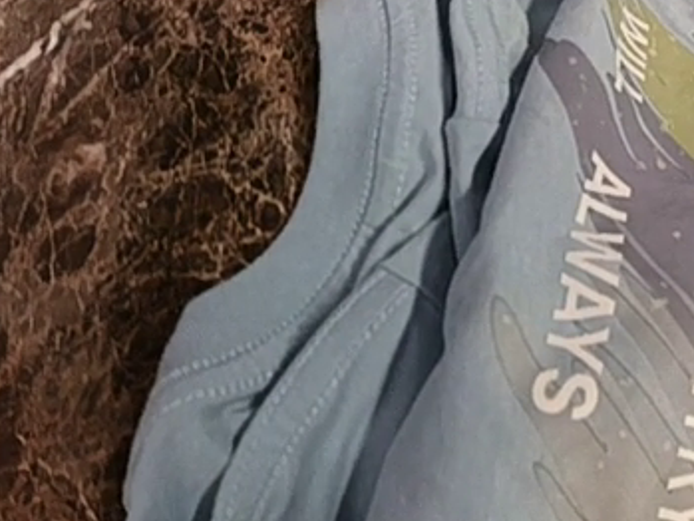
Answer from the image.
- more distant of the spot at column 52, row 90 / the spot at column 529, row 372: spot at column 52, row 90
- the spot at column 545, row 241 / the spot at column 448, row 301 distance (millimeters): 25
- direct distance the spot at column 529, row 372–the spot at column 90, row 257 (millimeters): 117
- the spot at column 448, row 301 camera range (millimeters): 142
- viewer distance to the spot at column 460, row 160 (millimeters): 158
